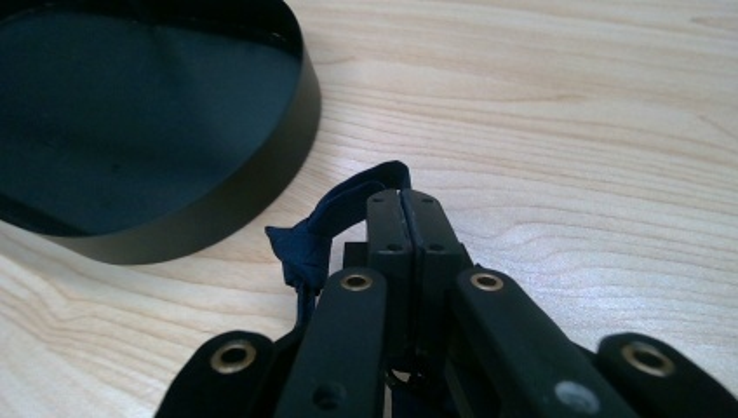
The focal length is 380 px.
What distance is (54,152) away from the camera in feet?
0.656

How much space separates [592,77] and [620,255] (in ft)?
0.287

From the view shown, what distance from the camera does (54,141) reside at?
0.204 metres

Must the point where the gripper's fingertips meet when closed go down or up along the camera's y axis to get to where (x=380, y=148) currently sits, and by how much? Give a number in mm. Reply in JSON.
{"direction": "up", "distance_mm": 34}

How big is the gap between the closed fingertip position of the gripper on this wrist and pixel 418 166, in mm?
59

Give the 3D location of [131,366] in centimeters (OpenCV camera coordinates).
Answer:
(-8.8, 5.9, 14.0)

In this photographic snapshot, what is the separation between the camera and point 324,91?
194mm

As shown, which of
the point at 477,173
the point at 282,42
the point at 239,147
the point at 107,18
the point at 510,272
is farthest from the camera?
the point at 107,18

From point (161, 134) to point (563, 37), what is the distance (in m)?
0.210

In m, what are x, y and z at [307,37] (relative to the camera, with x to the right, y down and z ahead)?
(-0.035, -0.099, 0.218)

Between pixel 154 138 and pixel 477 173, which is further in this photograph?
pixel 154 138

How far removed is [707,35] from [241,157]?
225 mm

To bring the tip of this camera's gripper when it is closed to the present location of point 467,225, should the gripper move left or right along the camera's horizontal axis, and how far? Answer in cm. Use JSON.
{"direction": "right", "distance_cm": 3.0}

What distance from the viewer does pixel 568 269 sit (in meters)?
0.134

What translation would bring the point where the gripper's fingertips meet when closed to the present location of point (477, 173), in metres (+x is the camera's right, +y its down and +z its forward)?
(0.037, -0.021, 0.045)

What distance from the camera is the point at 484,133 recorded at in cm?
16.7

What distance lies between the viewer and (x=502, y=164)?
0.158 m

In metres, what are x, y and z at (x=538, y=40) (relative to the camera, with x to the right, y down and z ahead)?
(0.086, -0.084, 0.189)

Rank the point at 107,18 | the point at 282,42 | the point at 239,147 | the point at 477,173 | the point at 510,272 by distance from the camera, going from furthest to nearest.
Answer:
1. the point at 107,18
2. the point at 282,42
3. the point at 239,147
4. the point at 477,173
5. the point at 510,272

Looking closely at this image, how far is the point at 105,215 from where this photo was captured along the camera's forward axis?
0.175 metres

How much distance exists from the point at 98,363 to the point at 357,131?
0.462 feet

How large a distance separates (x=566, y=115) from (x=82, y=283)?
0.222 meters

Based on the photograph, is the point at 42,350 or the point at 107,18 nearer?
the point at 42,350

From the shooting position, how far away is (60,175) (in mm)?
192

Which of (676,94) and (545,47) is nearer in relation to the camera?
(676,94)

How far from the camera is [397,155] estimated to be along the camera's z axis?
0.168m

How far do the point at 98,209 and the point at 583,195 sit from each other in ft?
0.699
